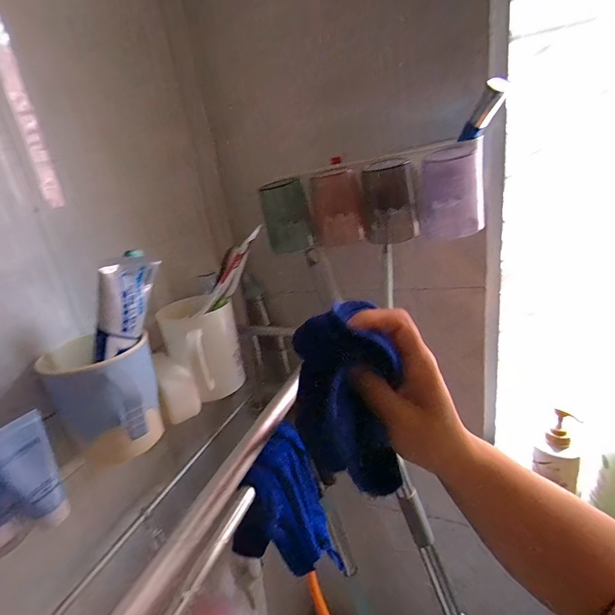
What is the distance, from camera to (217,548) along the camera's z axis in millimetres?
318

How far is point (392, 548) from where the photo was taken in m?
0.854

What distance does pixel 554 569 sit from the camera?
265mm

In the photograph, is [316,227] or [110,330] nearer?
[110,330]

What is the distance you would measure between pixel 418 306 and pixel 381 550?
67.2cm

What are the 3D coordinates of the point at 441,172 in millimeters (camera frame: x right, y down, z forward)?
(141, -142, 375)

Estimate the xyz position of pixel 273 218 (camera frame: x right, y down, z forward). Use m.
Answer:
(-0.044, -0.114, 0.458)

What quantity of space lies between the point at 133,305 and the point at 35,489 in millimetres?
151

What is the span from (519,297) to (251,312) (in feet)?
1.670

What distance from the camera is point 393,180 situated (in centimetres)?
38.4

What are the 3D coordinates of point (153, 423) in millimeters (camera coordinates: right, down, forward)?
(-151, 114, 349)

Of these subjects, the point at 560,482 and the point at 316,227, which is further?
the point at 560,482

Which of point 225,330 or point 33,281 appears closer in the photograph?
point 33,281

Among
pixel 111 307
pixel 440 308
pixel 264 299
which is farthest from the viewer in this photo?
pixel 264 299

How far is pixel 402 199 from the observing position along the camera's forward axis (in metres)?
0.390

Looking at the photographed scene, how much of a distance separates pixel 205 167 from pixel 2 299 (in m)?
0.329

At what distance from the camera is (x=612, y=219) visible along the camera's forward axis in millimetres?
361

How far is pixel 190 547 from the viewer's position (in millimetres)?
211

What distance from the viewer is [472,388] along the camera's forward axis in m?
0.553

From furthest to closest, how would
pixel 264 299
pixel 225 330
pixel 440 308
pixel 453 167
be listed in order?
pixel 264 299, pixel 440 308, pixel 225 330, pixel 453 167

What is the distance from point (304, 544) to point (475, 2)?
64.0cm

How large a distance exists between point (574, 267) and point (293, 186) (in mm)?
418

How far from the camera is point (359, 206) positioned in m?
0.417
